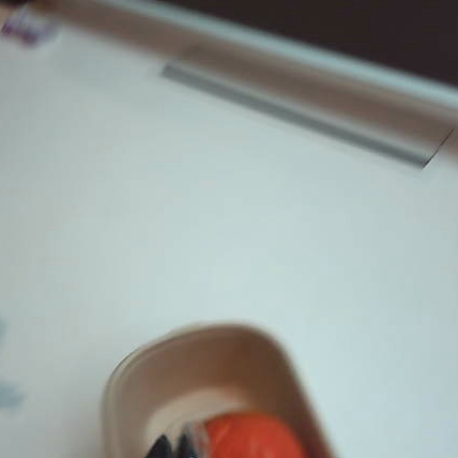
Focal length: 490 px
**Question:** Are my fingertips within 41 centimetres of the lunchbox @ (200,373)? Write 1 for yes and 0 for no.
**Answer:** 1

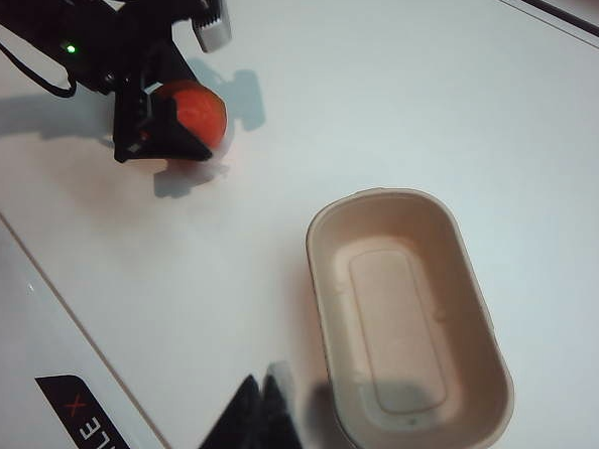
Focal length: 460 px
**Question:** Are my fingertips within 50 centimetres of the black label? Write 1 for yes and 0 for no.
**Answer:** 1

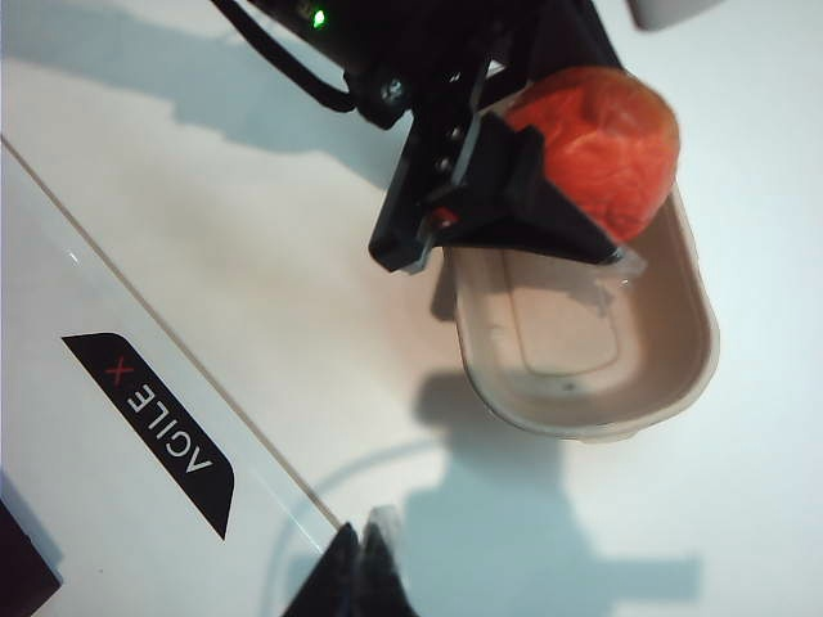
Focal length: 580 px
**Question:** Are my fingertips within 39 centimetres of the black label? Write 1 for yes and 0 for no.
**Answer:** 1

